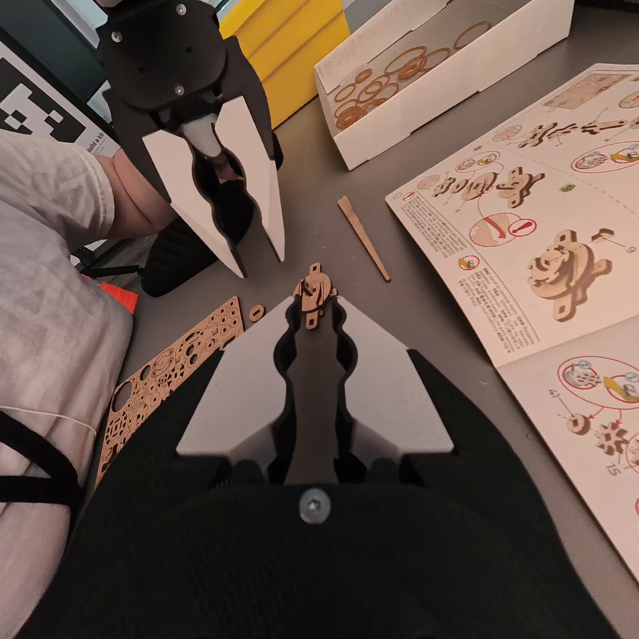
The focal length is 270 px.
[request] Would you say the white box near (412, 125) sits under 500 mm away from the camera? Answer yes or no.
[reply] yes
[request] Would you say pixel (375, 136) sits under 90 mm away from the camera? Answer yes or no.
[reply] no
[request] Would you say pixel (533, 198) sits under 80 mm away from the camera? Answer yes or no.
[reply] no
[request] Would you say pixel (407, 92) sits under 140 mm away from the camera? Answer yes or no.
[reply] no
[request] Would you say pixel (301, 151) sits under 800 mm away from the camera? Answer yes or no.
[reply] yes
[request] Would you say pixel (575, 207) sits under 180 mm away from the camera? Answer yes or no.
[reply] yes
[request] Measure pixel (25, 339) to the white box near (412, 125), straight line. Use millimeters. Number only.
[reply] 368
